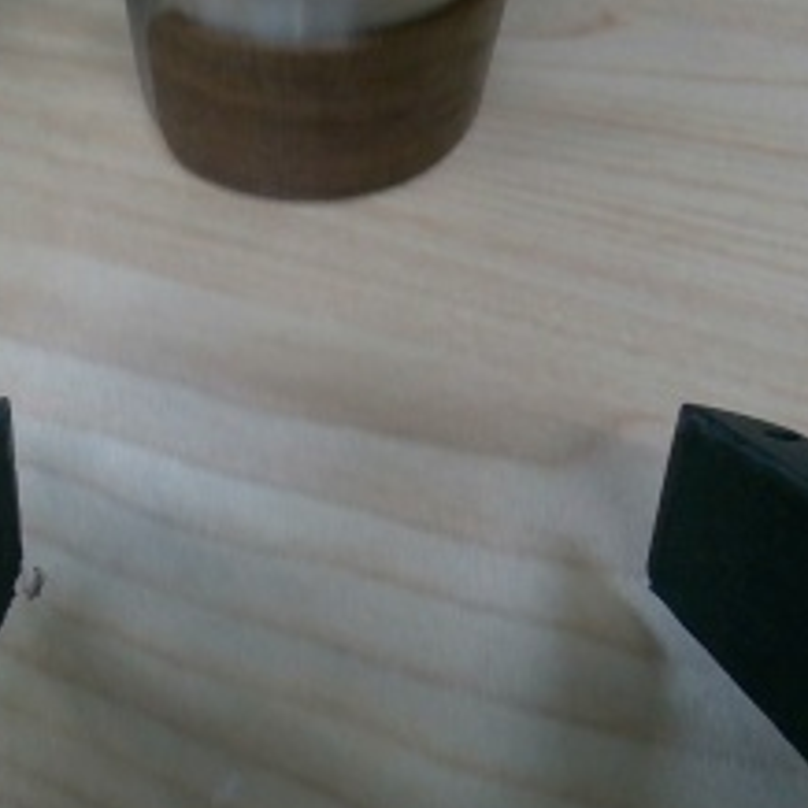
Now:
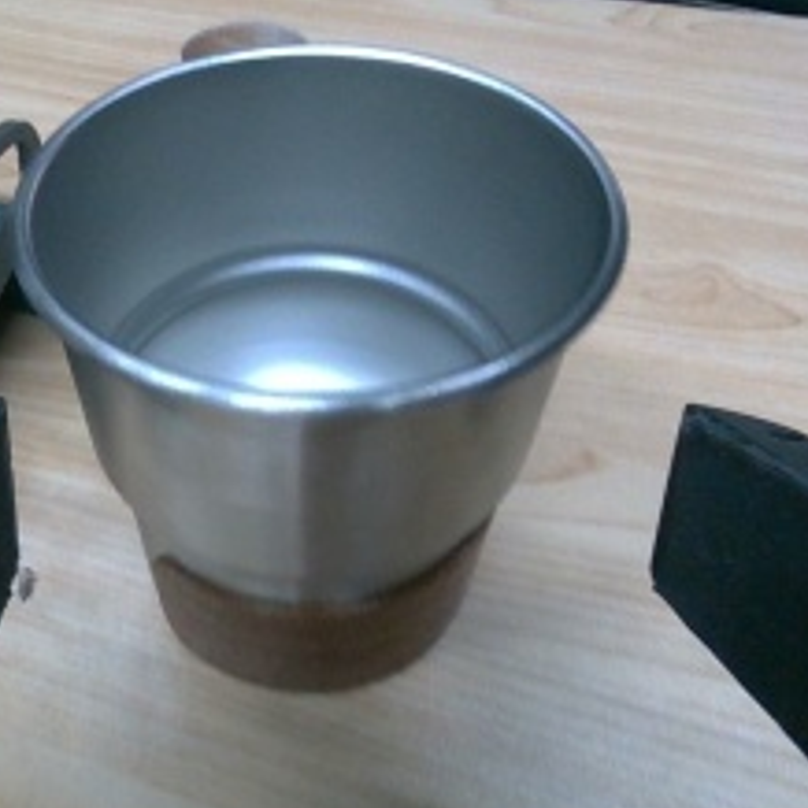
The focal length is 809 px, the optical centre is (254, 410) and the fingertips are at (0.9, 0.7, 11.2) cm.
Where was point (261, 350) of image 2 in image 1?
out of view
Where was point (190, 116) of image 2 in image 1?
out of view
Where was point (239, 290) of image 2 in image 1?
out of view
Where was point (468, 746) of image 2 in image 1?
[471, 242]
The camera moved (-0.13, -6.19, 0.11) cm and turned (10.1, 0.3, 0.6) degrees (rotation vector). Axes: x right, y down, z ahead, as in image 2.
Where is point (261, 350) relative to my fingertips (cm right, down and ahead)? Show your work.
Same point in image 1: out of view, so can't triangulate
Estimated depth ≈ 14.3 cm
Right of the camera = (x - centre x) × depth / focal length = (261 - 254) × 14.3 / 809 = 0.1 cm
Down from the camera = (y - centre y) × depth / focal length = (350 - 410) × 14.3 / 809 = -1.1 cm
From the fingertips = (right, down, depth) - fingertips = (0.1, -1.1, 14.3) - (0.9, 0.7, 11.2) = (-0.8, -1.8, 3.1) cm
Would the fingertips close on that exact spot? no
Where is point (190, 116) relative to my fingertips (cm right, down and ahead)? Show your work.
Same point in image 1: out of view, so can't triangulate
Estimated depth ≈ 13.1 cm
Right of the camera = (x - centre x) × depth / focal length = (190 - 254) × 13.1 / 809 = -1.0 cm
Down from the camera = (y - centre y) × depth / focal length = (116 - 410) × 13.1 / 809 = -4.8 cm
From the fingertips = (right, down, depth) - fingertips = (-1.0, -4.8, 13.1) - (0.9, 0.7, 11.2) = (-1.9, -5.5, 1.9) cm
Would the fingertips close on that exact spot? no
